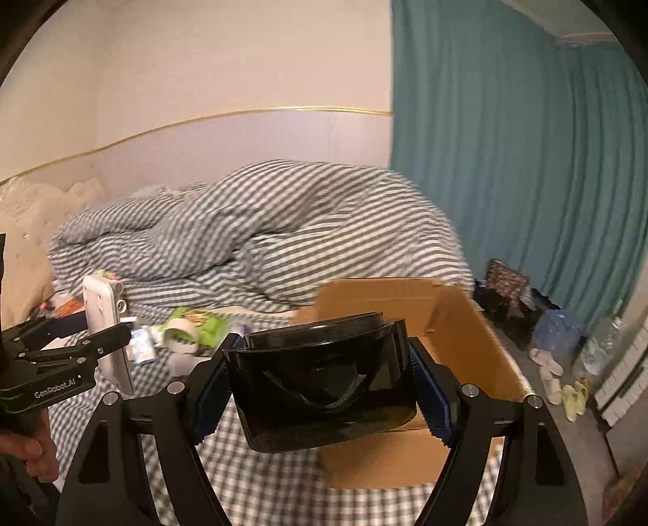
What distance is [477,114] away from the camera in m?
1.110

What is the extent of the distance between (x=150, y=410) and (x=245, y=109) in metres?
1.453

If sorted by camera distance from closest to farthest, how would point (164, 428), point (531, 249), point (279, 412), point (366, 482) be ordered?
point (164, 428) < point (279, 412) < point (366, 482) < point (531, 249)

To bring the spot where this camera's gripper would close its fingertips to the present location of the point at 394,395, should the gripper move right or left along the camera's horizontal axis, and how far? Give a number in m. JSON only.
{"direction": "right", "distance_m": 0.029}

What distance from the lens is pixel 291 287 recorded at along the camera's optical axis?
0.543 metres

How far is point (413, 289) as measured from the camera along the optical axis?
0.437 m

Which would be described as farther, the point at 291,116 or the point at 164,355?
the point at 291,116

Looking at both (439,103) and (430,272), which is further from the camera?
(439,103)

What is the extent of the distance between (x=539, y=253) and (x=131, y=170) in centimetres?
318.4

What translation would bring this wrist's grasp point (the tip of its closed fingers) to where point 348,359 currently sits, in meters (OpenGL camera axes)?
(0.008, 0.003, 0.038)

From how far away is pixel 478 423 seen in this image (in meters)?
0.056

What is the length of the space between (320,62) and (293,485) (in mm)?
1577

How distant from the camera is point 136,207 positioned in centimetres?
59.6

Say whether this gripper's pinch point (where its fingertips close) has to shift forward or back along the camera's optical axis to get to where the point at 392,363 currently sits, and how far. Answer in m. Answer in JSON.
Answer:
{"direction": "back", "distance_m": 0.035}

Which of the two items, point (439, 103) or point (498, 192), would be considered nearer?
point (439, 103)

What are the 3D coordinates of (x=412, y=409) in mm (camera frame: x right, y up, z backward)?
(40, -62, -94)

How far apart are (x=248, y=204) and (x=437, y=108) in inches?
51.38

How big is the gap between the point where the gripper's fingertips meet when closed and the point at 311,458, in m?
0.268

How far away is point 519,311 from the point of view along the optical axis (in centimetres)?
146.0

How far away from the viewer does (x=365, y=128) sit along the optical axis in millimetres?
1167

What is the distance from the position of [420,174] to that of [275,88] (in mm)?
967

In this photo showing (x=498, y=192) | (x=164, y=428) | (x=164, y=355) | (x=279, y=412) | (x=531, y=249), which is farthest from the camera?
(x=531, y=249)

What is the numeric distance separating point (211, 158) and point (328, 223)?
1086mm

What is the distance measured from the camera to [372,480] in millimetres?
191

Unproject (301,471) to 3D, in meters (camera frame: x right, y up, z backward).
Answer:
(-0.031, -0.273, -0.260)

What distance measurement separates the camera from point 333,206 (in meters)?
0.582

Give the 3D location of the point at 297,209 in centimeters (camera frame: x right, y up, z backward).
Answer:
(-5.9, 13.6, -54.1)
